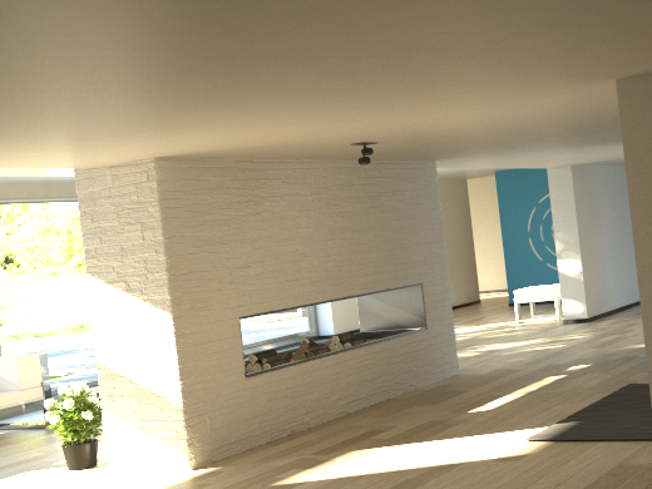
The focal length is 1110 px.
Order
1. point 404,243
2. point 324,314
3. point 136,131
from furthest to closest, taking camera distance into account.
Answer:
point 324,314, point 404,243, point 136,131

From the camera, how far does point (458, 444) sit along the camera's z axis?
22.1 ft

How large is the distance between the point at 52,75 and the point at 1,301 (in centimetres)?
767

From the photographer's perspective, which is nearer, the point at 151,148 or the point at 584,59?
the point at 584,59

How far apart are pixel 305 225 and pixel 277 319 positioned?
690 centimetres

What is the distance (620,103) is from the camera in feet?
17.8

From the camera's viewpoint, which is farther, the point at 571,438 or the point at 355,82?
the point at 571,438

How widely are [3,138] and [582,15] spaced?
2875mm

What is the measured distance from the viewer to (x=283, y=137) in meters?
6.57

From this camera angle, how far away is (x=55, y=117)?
477 centimetres

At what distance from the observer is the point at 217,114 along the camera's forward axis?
206 inches

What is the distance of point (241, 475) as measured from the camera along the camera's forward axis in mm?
6596

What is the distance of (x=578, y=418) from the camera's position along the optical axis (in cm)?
702

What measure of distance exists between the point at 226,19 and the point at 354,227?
5.67m

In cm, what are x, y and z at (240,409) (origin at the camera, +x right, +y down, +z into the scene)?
(-56, 109, 741)

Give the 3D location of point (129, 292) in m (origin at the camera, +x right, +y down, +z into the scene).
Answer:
(-1.24, 0.31, 7.13)

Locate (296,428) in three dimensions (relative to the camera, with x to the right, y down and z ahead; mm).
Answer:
(-206, 1302, 7907)

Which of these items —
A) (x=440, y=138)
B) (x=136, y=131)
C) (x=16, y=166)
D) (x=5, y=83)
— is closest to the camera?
(x=5, y=83)

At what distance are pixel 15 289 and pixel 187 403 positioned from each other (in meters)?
4.78

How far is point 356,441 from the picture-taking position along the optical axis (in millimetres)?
7239

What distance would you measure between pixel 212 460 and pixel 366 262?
239 cm

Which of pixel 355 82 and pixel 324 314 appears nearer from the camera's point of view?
pixel 355 82

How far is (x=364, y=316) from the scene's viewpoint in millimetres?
9989
